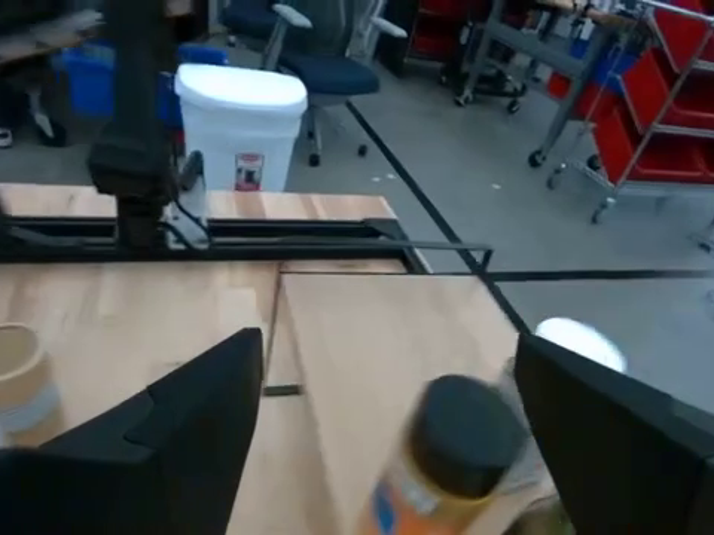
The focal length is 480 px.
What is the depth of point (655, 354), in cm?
195.7
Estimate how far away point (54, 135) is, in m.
2.221
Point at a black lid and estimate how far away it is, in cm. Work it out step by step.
Pixel: (469, 433)
Endpoints: (440, 487), (490, 387)
Apparent span = sqrt((490 - 440)**2 + (487 - 387)**2) = 112 px
Real span ~ 4.6 cm
Depth = focal length * real span / apparent span = 480 * 4.6 / 112 = 19.7 cm
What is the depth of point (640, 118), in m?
2.691
